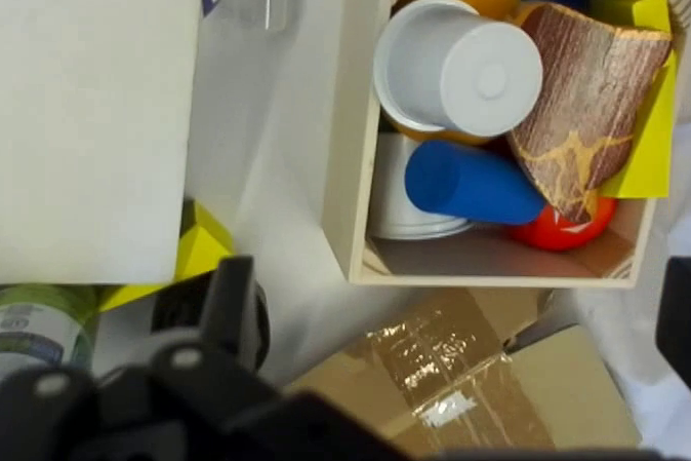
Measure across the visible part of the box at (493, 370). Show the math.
Physical span ≈ 16.6 cm
Endpoints: (296, 380), (603, 365)
Span in pixels = √((603 - 296)² + (380 - 365)²) = 307 px
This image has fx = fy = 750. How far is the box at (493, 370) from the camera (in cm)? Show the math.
Distance = focal length × physical span / span in pixels = 750 × 16.6 / 307 = 40.6 cm
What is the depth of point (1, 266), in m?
0.298
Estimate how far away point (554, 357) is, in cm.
39.4
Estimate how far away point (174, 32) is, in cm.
26.9
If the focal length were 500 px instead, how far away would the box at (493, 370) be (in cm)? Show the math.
Distance = focal length × physical span / span in pixels = 500 × 16.6 / 307 = 27.0 cm
